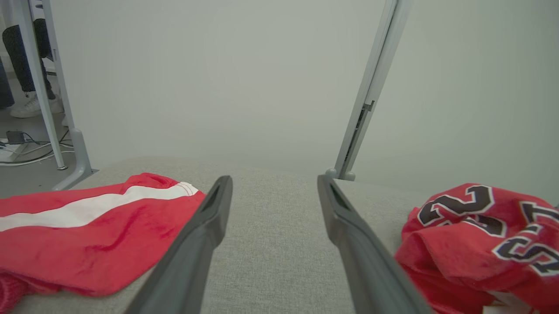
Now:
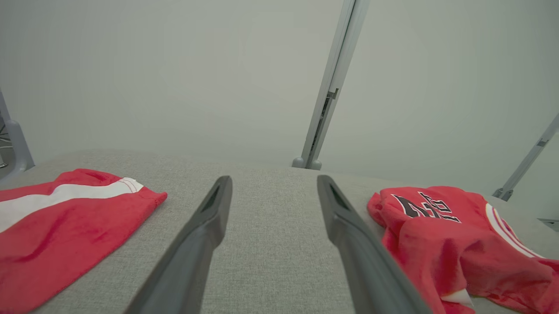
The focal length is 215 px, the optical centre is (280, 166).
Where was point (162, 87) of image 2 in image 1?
[207, 100]
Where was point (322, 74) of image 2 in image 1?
[358, 87]
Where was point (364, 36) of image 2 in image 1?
[402, 49]
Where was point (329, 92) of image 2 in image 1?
[365, 104]
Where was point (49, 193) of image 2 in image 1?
[122, 193]
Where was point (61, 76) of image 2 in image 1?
[121, 91]
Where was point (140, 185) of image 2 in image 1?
[195, 189]
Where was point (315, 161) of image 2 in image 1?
[348, 172]
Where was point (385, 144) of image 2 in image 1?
[423, 156]
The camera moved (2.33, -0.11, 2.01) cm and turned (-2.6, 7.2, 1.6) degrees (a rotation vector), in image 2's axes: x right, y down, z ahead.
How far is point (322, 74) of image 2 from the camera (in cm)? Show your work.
Same point in image 1: (358, 87)
Lens distortion: small
Corrected for the turn = (358, 87) rotated by (2.6, -7.2, -1.6) degrees = (327, 77)
Parallax in x = 327 - 322 = 5 px, too small to triangulate
Depth by eye: about 67.5 cm
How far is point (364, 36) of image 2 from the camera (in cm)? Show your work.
Same point in image 1: (402, 49)
Lens distortion: small
Corrected for the turn = (402, 49) rotated by (2.6, -7.2, -1.6) degrees = (368, 41)
Parallax in y = 41 - 36 = 5 px, too small to triangulate
Depth by eye: about 63.4 cm
